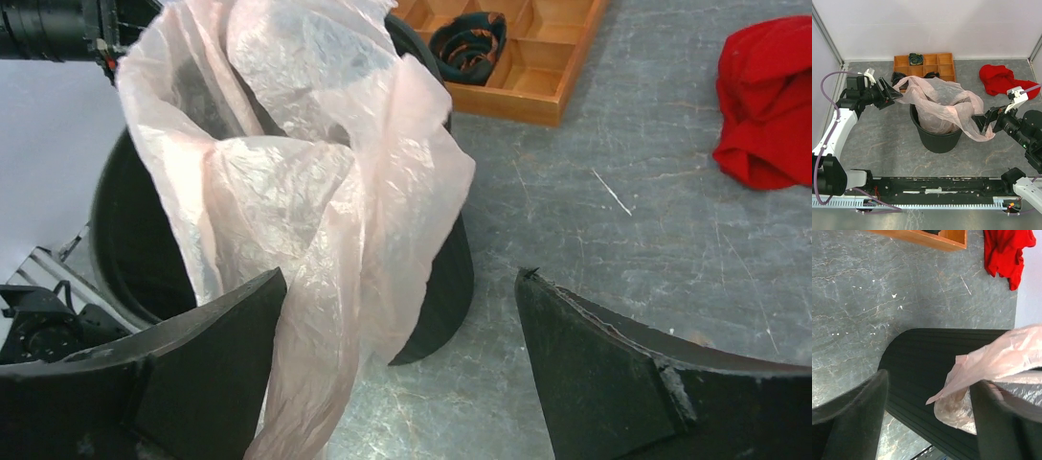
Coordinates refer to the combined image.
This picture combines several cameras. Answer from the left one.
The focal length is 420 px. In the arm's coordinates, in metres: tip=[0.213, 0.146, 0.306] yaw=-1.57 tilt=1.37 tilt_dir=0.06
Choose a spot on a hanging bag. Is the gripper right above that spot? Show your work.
Hanging bag: pixel (288, 172)
Spot straight below the gripper: (404, 282)
Offset right in the picture: about -0.041 m
Offset up in the picture: about 0.043 m
Picture right, in the arm's axes = (cos(yaw), sin(yaw)) = (cos(-1.57), sin(-1.57)) = (0.001, -1.000)
Picture up, in the arm's axes = (-sin(yaw), cos(yaw)) = (1.000, 0.001)
Move = offset right * picture right + offset up * picture up = -0.041 * (0.001, -1.000) + 0.043 * (1.000, 0.001) = (0.043, 0.041) m
Target = tip + move = (0.213, 0.146) + (0.043, 0.041) = (0.256, 0.187) m
Length of the move = sqrt(0.043^2 + 0.041^2) = 0.059 m
Lined up (within 0.02 m)? 0.059 >= 0.02, so no
